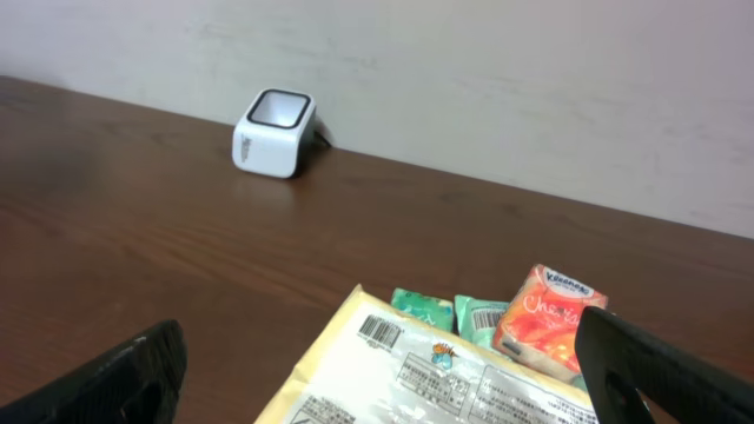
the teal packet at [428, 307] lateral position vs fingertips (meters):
right by 0.042
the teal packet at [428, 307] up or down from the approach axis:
down
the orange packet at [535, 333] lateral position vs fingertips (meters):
right by 0.102
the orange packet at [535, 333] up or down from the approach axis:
down
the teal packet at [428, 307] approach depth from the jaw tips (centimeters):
17.0
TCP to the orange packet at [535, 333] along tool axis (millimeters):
117
